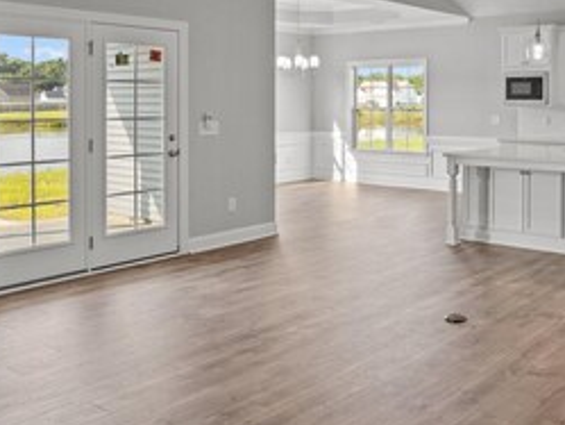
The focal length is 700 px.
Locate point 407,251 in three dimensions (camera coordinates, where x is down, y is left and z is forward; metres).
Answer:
(0.35, -1.14, 6.34)

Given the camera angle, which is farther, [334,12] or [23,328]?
[334,12]

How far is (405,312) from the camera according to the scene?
457 cm

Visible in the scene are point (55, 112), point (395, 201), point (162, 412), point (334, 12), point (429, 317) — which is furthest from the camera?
point (334, 12)

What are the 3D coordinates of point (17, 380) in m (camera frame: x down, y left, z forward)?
(0.77, 1.22, 3.92)

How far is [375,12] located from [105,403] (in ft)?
27.6

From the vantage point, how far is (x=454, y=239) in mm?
6483

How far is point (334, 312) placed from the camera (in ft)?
15.4

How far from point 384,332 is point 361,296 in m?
0.79

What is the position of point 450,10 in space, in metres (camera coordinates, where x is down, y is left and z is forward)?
(-2.87, -2.37, 9.46)

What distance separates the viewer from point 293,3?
1083cm

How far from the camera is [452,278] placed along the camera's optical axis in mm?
5308

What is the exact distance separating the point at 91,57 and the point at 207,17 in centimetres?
114

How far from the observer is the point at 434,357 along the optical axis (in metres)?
3.77

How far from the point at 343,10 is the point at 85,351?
8.25 meters

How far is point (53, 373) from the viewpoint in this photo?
3978 millimetres

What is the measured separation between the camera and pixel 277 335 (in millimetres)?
4323

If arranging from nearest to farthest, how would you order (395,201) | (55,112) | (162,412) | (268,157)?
(162,412)
(55,112)
(268,157)
(395,201)

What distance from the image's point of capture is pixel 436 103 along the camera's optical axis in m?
10.7

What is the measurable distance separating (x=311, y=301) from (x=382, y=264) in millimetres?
1127

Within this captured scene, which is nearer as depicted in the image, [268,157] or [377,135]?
[268,157]

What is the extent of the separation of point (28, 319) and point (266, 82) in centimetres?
308
